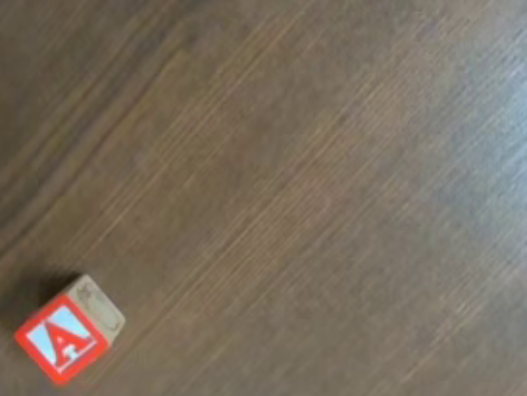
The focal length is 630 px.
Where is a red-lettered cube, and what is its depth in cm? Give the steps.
Position in the image: (74, 327)
Opposite edges: (37, 361), (108, 300)
Apparent size = sqrt((108 - 37)**2 + (361 - 300)**2) = 94 px
Real size ~ 3.8 cm
Depth = focal length * real size / apparent size = 630 * 3.8 / 94 = 25.5 cm
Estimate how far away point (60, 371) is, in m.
0.265
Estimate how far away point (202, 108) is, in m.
0.283
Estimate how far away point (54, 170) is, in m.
0.284
